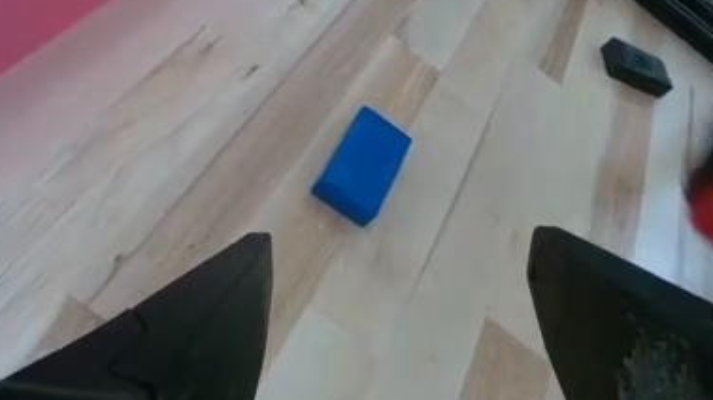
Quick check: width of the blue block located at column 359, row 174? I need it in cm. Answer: The blue block located at column 359, row 174: about 3.5 cm.
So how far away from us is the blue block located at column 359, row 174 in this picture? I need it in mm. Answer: Roughly 325 mm from the viewpoint.
